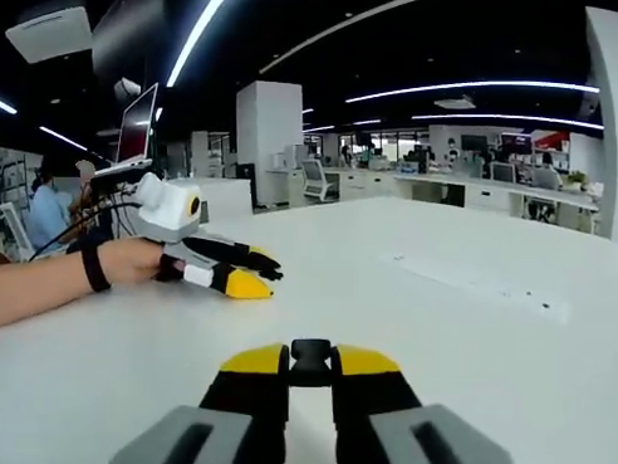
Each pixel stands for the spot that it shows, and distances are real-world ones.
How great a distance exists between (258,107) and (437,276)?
502.1 centimetres

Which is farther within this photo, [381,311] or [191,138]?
[191,138]

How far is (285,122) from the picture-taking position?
4.882 m

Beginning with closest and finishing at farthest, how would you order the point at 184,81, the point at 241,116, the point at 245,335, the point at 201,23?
the point at 245,335 → the point at 201,23 → the point at 184,81 → the point at 241,116

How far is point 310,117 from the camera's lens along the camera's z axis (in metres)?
5.501

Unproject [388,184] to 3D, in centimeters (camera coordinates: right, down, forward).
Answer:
(86.9, -52.2, 277.3)

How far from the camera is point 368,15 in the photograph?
2316 mm

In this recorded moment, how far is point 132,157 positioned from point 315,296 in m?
0.771

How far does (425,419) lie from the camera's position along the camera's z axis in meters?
0.054

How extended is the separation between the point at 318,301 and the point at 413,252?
21.5 cm

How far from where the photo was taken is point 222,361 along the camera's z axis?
0.193 m

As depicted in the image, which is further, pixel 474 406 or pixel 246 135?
pixel 246 135

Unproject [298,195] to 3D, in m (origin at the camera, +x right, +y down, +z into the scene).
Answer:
(-0.165, -0.562, 4.065)

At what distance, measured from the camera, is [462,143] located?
4.432 meters

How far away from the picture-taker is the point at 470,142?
14.223 ft

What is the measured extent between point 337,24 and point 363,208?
314.3 cm

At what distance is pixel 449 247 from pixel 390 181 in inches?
97.23

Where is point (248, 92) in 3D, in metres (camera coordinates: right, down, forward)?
(-1.234, -2.819, 4.739)

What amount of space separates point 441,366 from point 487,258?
0.283 metres

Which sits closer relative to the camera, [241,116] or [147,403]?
[147,403]

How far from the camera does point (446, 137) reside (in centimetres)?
457.2

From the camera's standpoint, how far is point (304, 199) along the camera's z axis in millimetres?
3935

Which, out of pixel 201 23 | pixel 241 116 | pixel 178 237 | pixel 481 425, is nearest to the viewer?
pixel 481 425
